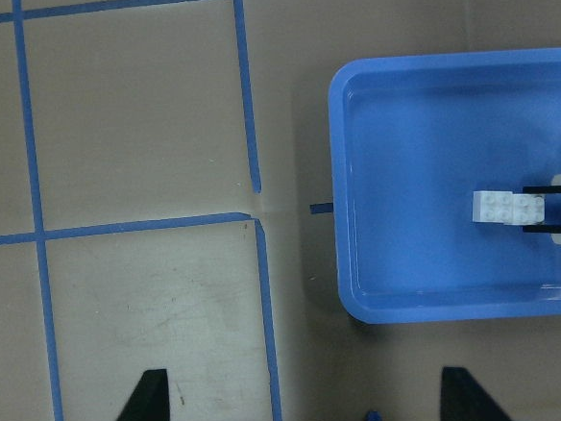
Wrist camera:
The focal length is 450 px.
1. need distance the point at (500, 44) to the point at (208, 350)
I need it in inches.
17.8 in
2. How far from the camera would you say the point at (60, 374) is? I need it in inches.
19.1 in
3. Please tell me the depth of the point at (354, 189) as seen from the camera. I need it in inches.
18.8 in
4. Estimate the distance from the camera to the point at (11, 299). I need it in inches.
19.1 in
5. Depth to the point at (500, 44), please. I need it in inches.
18.8 in
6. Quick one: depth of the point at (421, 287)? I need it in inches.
18.9 in
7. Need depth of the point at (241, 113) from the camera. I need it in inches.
18.9 in
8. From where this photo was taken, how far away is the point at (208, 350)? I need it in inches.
19.1 in
